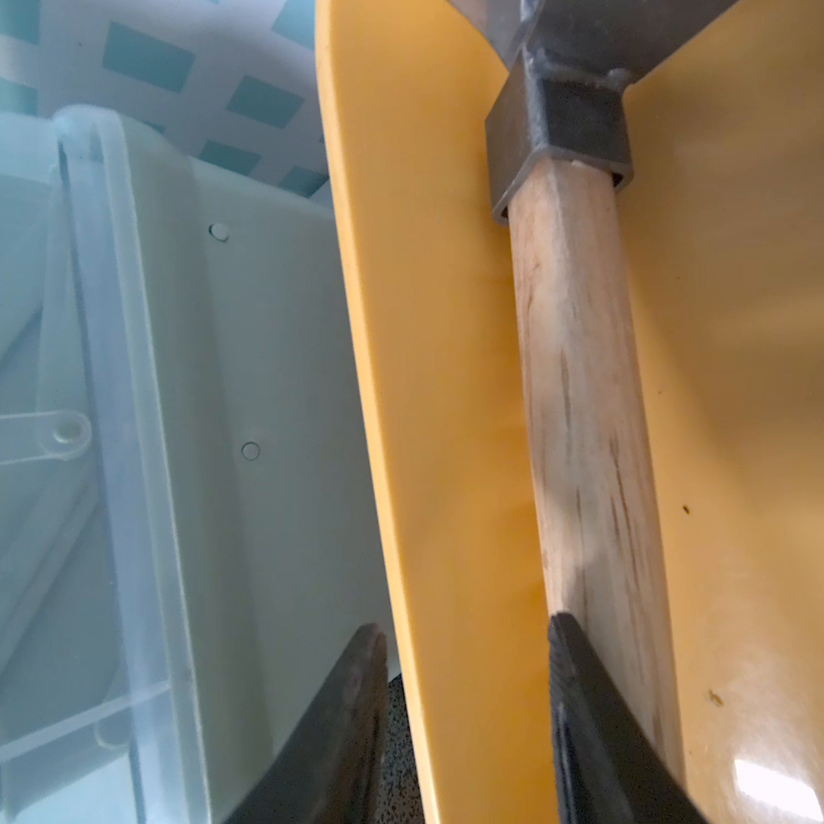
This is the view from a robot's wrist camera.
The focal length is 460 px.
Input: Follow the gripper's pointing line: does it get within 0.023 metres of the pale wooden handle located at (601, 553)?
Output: No
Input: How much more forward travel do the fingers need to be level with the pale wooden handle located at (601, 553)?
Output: 9 millimetres
